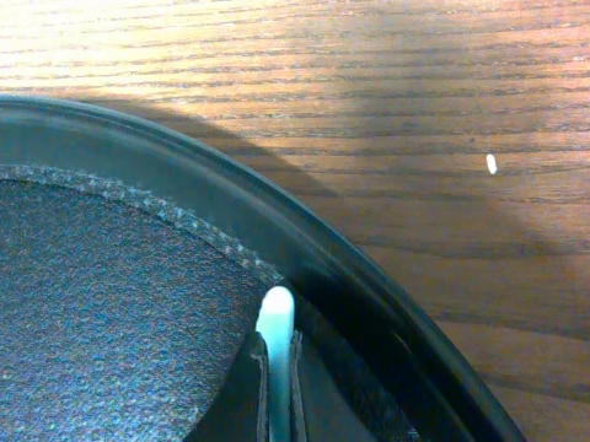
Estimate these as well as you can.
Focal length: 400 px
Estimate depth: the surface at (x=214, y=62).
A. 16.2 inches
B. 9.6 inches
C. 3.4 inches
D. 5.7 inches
D
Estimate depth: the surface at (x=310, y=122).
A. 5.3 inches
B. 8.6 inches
A
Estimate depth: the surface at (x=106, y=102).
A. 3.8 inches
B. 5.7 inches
B
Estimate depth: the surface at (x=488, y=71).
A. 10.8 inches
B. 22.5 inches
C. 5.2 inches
C
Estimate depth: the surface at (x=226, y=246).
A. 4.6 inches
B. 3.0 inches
A
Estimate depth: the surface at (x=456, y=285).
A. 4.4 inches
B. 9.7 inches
A
